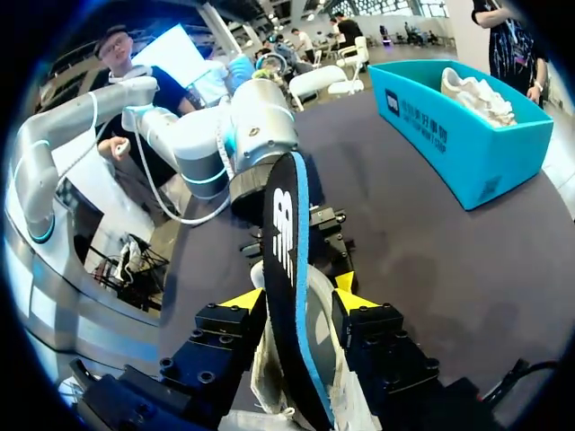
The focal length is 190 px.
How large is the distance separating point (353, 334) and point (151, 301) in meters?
1.393

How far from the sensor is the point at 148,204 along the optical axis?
2203mm

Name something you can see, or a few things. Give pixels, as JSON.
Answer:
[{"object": "insole", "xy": [285, 260]}]

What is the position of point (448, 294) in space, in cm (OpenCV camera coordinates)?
(17.7, 8.8, 16.1)

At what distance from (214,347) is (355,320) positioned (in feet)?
0.214

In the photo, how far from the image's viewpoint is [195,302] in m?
0.305

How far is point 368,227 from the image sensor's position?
0.260m

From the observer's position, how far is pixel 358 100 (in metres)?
0.519

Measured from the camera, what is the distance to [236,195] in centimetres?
15.8

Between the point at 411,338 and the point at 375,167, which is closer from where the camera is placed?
the point at 411,338

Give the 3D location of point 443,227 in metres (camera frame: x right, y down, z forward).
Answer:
(0.199, 0.009, 0.208)

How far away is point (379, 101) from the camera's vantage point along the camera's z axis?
37.2 centimetres

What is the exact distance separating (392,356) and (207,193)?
374 mm

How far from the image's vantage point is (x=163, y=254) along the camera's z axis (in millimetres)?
1943

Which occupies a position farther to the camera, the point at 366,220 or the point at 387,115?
the point at 387,115

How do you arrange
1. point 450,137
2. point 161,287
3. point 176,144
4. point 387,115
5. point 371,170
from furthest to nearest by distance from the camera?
point 161,287
point 387,115
point 371,170
point 176,144
point 450,137

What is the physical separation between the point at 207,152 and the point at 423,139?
1.184 ft

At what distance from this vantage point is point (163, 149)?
30.9cm
